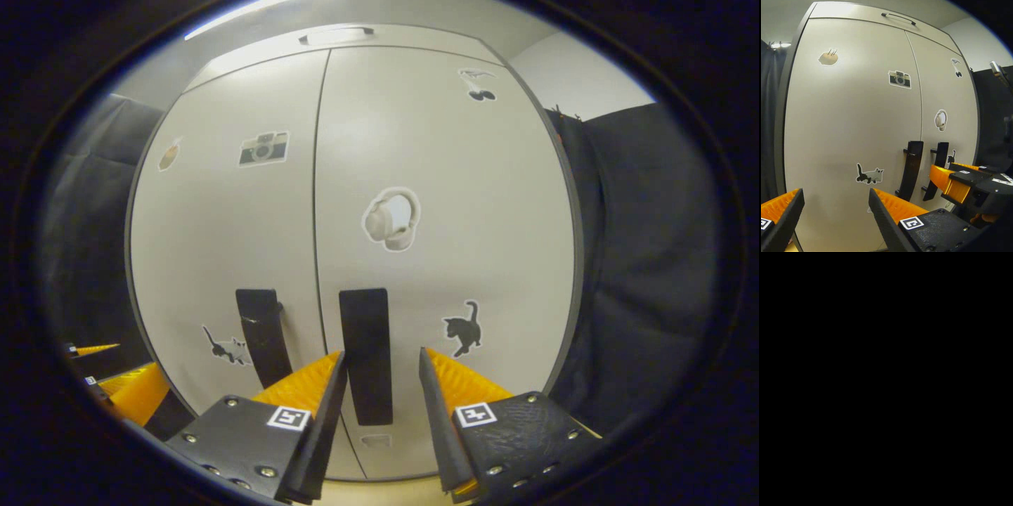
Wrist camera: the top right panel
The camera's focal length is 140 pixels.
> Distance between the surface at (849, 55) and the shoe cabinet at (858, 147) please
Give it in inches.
distance from the surface at (849, 55) to the shoe cabinet at (858, 147) is roughly 7.4 inches
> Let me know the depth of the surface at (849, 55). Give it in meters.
From where the picture was taken, the surface at (849, 55) is about 0.207 meters away.
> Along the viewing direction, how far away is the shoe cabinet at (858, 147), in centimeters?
From the viewpoint of this photo, the shoe cabinet at (858, 147) is 20.7 centimeters away.
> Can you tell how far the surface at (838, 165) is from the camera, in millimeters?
The distance between the lens and the surface at (838, 165) is 193 millimeters.
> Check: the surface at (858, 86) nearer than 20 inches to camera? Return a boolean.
true
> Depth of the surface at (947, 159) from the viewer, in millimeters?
Along the camera's viewing axis, the surface at (947, 159) is 285 millimeters out.
